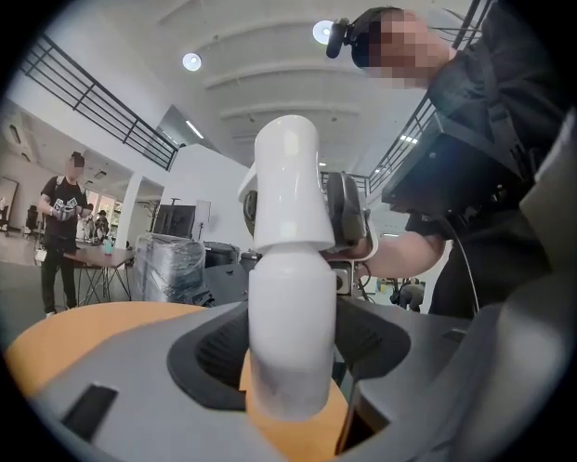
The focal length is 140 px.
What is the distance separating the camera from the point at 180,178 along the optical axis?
327.5 centimetres

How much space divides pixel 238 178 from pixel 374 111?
5358mm

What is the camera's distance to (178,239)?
120.7 centimetres

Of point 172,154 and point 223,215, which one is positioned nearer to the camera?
point 223,215

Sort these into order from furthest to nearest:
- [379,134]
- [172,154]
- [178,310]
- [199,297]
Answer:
[379,134], [172,154], [199,297], [178,310]

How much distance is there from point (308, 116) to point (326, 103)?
912 millimetres

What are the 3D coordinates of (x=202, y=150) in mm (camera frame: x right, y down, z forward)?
(-2535, -2369, 3374)

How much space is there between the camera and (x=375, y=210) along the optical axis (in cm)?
365.4

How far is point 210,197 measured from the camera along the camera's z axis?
3024 millimetres

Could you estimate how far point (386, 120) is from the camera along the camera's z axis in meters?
3.803

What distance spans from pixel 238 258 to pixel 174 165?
4000 mm

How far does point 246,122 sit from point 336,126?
3.856 metres

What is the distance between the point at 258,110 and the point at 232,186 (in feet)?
13.371

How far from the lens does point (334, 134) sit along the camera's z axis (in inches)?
202.43

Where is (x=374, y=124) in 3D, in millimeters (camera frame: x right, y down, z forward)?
(3385, -4173, 4142)

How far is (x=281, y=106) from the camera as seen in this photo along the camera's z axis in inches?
168.29

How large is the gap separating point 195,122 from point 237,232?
4.861 metres

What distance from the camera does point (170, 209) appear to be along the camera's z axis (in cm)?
270.3

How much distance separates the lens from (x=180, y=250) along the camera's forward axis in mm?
1132

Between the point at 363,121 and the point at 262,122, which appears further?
the point at 262,122

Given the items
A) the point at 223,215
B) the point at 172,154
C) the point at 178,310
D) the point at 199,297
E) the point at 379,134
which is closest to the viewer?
the point at 178,310

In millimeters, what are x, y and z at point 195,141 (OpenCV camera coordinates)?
(-4051, -3884, 4802)

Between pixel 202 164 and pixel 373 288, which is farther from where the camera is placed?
pixel 373 288
